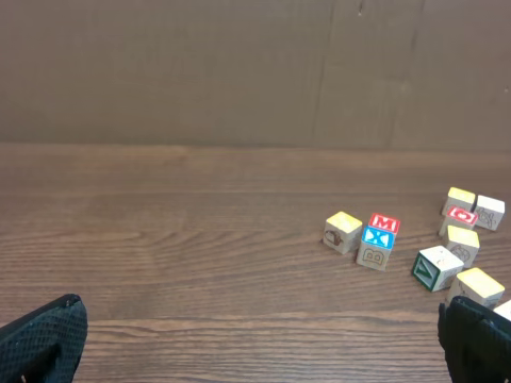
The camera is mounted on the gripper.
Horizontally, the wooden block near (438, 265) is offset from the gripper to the right.
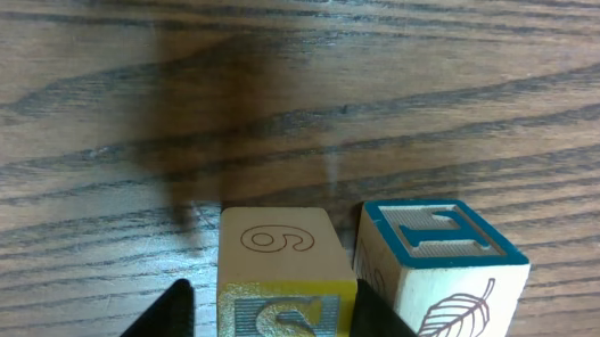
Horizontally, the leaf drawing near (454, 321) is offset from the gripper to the right.
